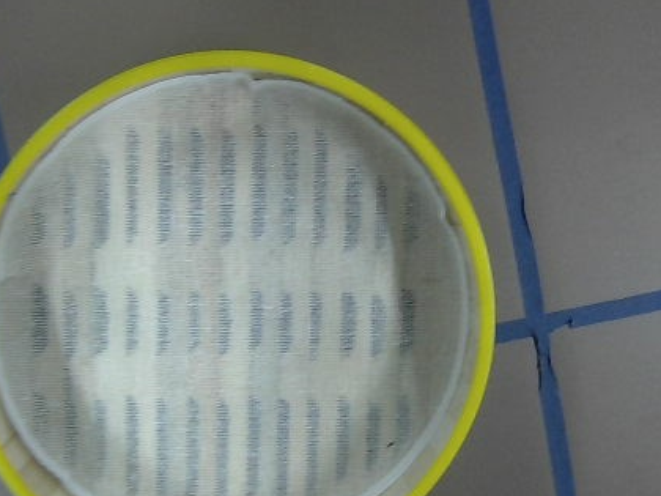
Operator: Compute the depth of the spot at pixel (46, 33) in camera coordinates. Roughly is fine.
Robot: 0.33 m
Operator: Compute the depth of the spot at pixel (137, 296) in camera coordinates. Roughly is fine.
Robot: 0.32 m
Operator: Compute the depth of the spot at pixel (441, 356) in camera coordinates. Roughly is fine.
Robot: 0.33 m
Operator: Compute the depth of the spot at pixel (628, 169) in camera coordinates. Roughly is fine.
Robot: 0.36 m
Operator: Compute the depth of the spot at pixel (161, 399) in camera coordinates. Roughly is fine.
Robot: 0.33 m
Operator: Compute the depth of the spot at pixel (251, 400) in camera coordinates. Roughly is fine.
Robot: 0.33 m
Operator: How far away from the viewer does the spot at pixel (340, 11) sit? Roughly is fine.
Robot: 0.34 m
